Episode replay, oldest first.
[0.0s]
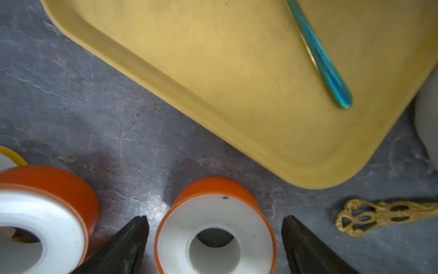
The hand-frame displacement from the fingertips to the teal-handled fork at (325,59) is 7 cm right, 9 cm up and 4 cm forward.
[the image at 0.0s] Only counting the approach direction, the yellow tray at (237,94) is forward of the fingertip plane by 4 cm.
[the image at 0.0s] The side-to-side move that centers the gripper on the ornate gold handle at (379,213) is 11 cm right.
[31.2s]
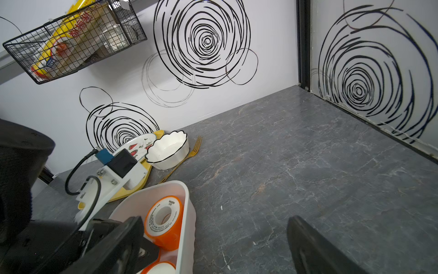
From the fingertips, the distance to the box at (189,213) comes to 17 cm.
